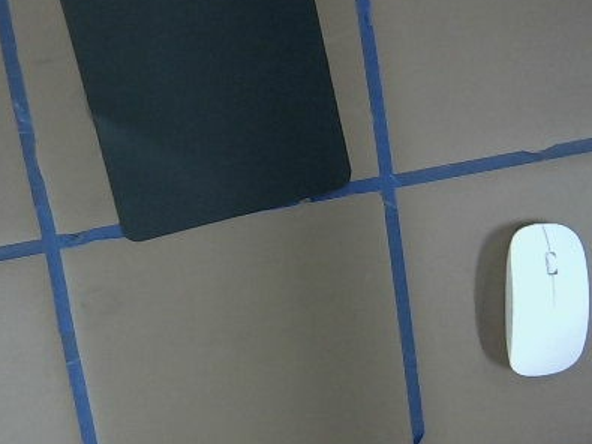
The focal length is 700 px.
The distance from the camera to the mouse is 493 mm.
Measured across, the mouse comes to 61 mm.
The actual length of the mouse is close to 111 mm.
